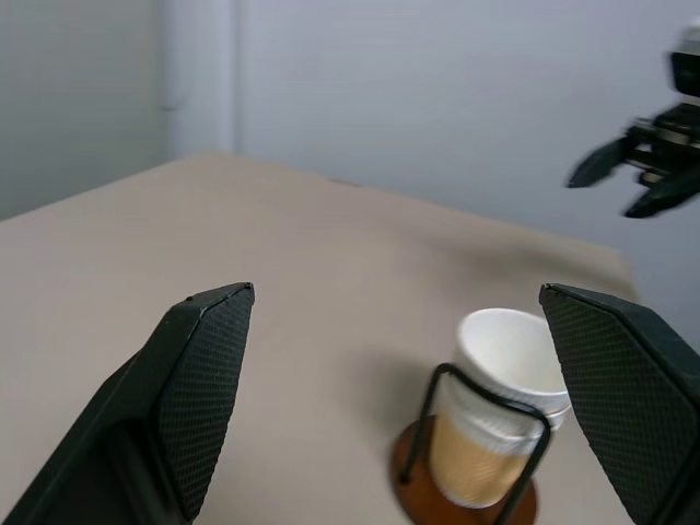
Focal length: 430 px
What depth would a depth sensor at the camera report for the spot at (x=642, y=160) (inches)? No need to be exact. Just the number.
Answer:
14
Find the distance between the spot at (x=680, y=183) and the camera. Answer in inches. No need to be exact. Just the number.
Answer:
13
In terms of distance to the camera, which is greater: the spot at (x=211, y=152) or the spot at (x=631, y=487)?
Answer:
spot at (x=211, y=152)
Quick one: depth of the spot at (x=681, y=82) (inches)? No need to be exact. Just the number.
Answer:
14
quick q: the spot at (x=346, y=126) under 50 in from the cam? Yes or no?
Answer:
Yes
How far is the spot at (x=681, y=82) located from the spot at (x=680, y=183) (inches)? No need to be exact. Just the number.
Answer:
4
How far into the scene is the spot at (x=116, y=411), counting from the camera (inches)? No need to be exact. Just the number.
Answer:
2
